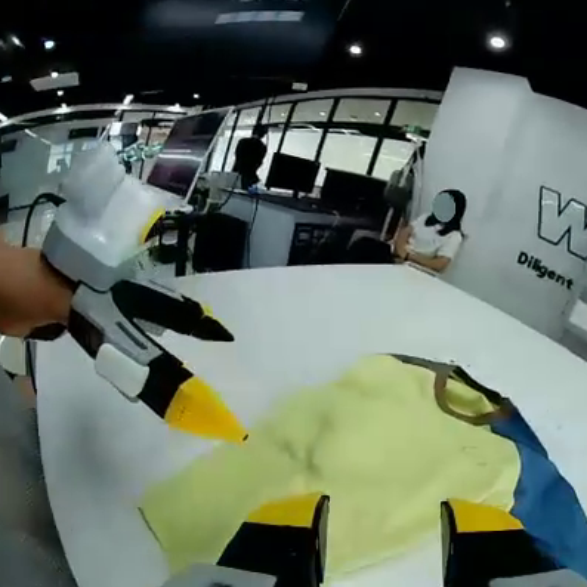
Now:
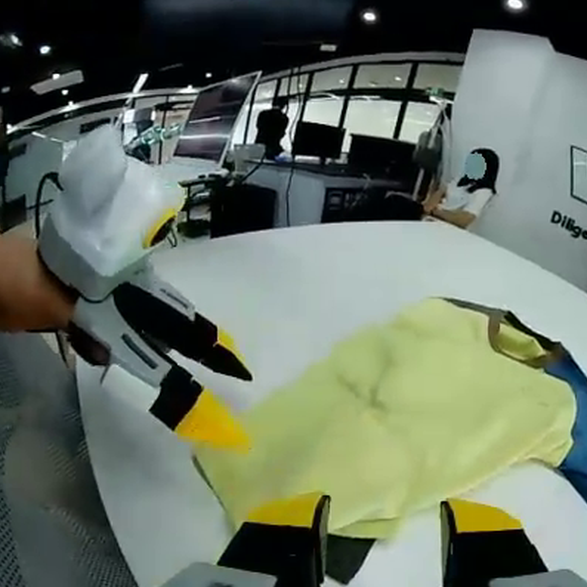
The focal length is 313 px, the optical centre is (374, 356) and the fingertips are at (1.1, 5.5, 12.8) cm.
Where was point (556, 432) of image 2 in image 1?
[498, 493]
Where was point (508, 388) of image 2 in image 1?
[450, 448]
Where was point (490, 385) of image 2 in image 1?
[431, 445]
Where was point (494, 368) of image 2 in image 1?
[437, 428]
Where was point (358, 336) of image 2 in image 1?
[301, 394]
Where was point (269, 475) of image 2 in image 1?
[205, 534]
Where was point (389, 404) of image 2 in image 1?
[324, 467]
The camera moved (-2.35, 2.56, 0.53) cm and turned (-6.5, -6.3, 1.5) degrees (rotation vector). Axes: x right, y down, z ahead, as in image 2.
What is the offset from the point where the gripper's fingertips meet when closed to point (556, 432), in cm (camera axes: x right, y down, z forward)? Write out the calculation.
In image 1: (498, 493)
Lens distortion: too large to triangulate
Depth ≈ 26.0 cm
Right of the camera ≈ 17.7 cm
Down from the camera ≈ 7.4 cm
Offset = (right, down, depth) - fingertips = (17.7, 7.4, 26.0) - (1.1, 5.5, 12.8) = (16.6, 1.9, 13.2) cm
Is that point where the fingertips would close? no
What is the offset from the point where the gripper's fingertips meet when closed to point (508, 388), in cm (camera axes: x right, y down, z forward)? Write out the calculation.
In image 1: (450, 448)
Lens distortion: too large to triangulate
Depth ≈ 30.3 cm
Right of the camera ≈ 14.0 cm
Down from the camera ≈ 3.3 cm
Offset = (right, down, depth) - fingertips = (14.0, 3.3, 30.3) - (1.1, 5.5, 12.8) = (12.9, -2.2, 17.5) cm
Is that point where the fingertips would close? no
